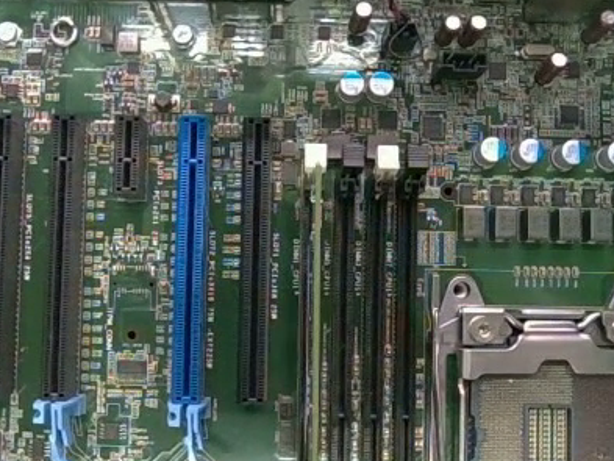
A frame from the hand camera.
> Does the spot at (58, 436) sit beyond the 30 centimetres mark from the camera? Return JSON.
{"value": false}
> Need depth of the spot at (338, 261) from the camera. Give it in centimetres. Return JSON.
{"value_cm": 20.2}
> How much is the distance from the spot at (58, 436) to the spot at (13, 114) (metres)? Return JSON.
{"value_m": 0.103}
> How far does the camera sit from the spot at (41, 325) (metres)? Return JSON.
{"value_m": 0.196}
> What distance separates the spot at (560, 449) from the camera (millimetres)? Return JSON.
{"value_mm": 198}
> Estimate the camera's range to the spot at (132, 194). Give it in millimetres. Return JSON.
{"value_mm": 197}
